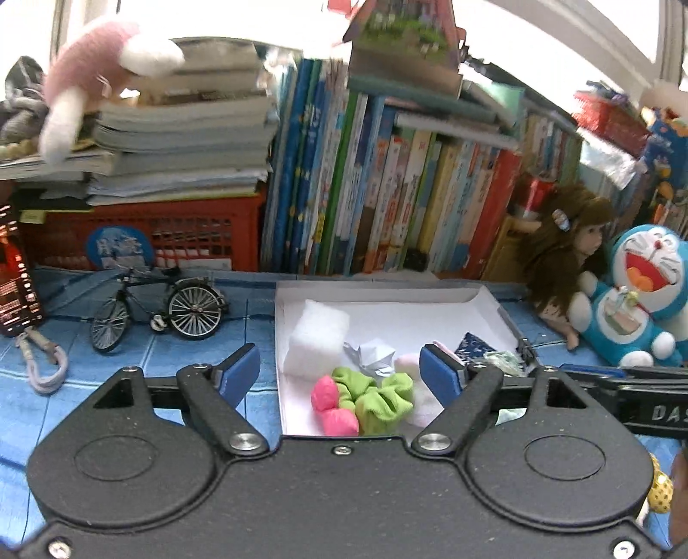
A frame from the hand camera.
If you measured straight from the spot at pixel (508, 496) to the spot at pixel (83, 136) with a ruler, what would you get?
~40.8 centimeters
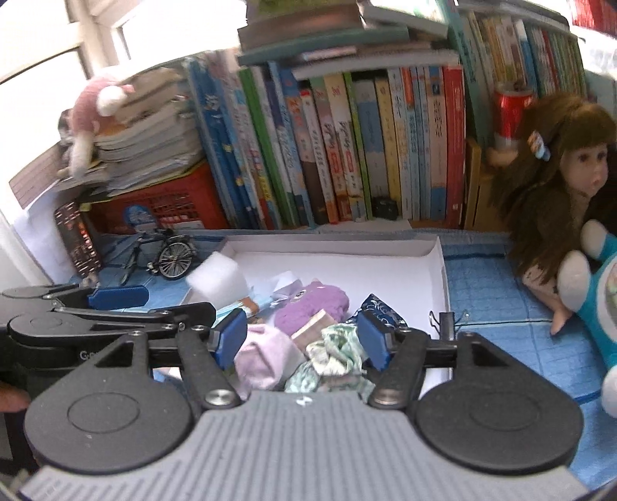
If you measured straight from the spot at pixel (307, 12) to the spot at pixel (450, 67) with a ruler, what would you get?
~19.1 centimeters
